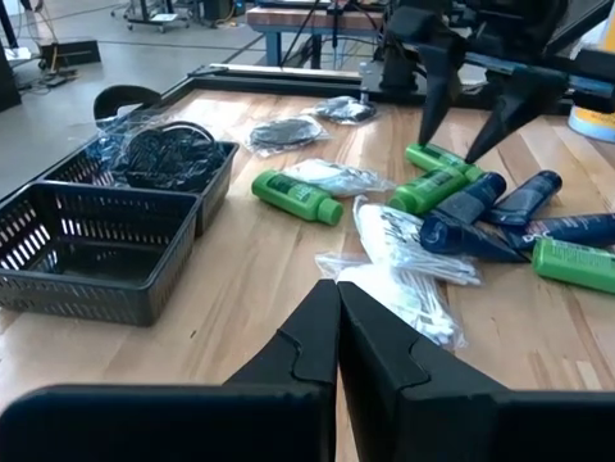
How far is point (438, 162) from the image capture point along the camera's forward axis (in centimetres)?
48.5

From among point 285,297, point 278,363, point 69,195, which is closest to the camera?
point 278,363

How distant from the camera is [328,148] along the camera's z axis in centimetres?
56.8

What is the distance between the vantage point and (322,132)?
23.69 inches

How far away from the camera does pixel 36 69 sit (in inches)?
171.00

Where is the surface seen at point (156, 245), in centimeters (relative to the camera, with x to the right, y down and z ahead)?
(-13.8, 1.3, 37.5)

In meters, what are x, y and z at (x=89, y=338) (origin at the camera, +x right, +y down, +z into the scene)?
(-0.156, 0.076, 0.289)

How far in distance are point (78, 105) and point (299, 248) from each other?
386.8cm

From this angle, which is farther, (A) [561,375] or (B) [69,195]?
(B) [69,195]

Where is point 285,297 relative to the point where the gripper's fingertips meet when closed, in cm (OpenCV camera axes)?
(-2.5, 3.3, 22.0)

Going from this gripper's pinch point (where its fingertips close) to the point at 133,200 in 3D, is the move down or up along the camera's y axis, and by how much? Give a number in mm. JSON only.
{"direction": "up", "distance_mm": 46}

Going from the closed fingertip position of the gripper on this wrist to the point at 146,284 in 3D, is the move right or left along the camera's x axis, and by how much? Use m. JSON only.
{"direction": "left", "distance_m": 0.113}

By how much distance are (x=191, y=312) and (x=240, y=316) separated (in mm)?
38

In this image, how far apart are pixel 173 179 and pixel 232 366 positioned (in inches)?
8.52

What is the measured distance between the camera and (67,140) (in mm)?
2945

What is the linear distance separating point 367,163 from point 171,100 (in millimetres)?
379

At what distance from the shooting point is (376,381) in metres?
0.07

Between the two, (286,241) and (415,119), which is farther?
(415,119)

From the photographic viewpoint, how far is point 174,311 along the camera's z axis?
0.31 m

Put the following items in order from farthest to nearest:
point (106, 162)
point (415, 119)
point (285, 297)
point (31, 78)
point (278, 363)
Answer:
point (31, 78), point (415, 119), point (106, 162), point (285, 297), point (278, 363)

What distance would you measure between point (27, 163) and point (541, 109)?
3.07 m

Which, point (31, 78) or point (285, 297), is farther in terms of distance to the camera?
point (31, 78)

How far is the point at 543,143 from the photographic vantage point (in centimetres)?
60.1

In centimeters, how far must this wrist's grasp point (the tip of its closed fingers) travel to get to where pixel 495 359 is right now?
22.4

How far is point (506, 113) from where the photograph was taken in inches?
12.86

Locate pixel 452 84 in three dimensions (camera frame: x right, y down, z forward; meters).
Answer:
(0.127, -0.129, 0.366)

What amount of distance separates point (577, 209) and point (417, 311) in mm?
278
